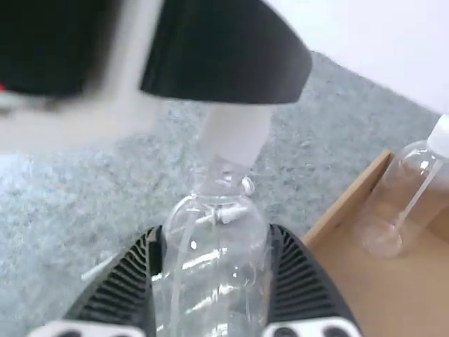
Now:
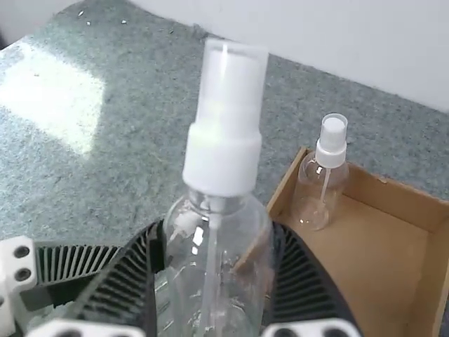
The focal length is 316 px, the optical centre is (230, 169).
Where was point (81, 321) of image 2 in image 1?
on the gripper
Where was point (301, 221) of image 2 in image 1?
[363, 243]
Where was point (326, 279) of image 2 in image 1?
on the gripper
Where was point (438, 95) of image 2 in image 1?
out of view
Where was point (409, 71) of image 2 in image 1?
out of view
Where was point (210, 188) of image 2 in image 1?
moved
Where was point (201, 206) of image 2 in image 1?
moved
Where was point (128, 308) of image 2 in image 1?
on the gripper
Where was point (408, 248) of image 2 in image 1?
out of view
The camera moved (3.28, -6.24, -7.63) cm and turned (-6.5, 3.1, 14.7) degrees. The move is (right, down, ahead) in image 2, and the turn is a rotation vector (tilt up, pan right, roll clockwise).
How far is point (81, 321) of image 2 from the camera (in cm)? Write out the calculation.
Same point in image 1: it moves with the camera, so can't triangulate
Depth by eye ≈ 7.8 cm
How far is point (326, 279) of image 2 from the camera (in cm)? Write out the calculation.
Same point in image 1: it moves with the camera, so can't triangulate
Depth by eye ≈ 9.4 cm
